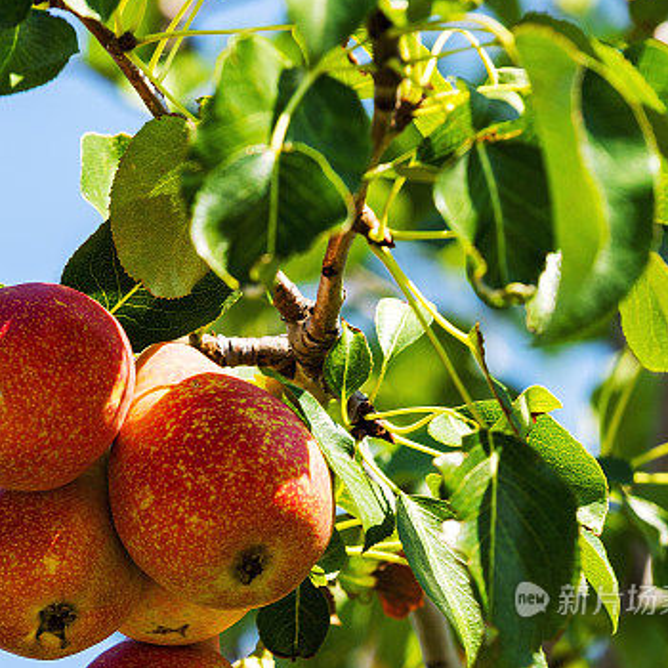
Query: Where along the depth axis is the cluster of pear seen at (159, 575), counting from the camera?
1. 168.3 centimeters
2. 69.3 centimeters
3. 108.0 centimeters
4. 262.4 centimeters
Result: 2. 69.3 centimeters
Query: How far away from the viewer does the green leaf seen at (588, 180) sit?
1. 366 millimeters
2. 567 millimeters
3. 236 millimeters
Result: 2. 567 millimeters
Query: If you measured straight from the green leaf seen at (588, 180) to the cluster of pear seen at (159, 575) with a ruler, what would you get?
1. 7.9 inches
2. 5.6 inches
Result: 1. 7.9 inches
